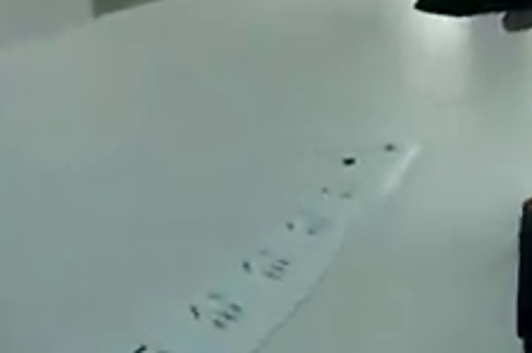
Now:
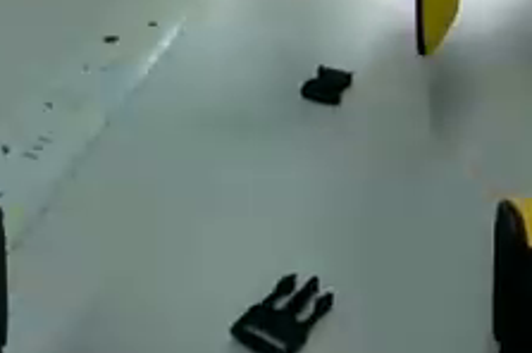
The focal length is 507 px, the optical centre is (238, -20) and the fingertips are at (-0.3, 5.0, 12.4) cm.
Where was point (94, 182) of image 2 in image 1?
[327, 307]
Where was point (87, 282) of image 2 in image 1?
out of view
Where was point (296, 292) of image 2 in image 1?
out of view
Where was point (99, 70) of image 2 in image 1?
[340, 195]
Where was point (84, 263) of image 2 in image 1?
out of view
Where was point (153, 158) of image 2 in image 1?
[382, 289]
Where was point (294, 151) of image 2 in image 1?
[504, 290]
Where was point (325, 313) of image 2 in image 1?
out of view
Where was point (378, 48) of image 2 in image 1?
out of view
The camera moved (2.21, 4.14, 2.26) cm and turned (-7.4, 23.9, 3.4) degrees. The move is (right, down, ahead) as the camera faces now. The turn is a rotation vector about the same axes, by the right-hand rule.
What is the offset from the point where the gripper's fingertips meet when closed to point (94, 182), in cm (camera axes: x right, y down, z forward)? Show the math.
Match in image 1: (327, 307)
Lens distortion: too large to triangulate
Depth by eye ≈ 19.9 cm
Right of the camera ≈ -6.2 cm
Down from the camera ≈ 8.7 cm
Offset = (right, down, depth) − fingertips = (-6.2, 8.7, 19.9) − (-0.3, 5.0, 12.4) = (-5.9, 3.7, 7.5) cm
Between the fingers? no
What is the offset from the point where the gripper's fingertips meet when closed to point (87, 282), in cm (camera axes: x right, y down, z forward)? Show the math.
Match in image 1: out of view, so can't triangulate
Depth by eye ≈ 14.7 cm
Right of the camera ≈ -5.2 cm
Down from the camera ≈ 10.4 cm
Offset = (right, down, depth) − fingertips = (-5.2, 10.4, 14.7) − (-0.3, 5.0, 12.4) = (-4.9, 5.4, 2.3) cm
Between the fingers? no
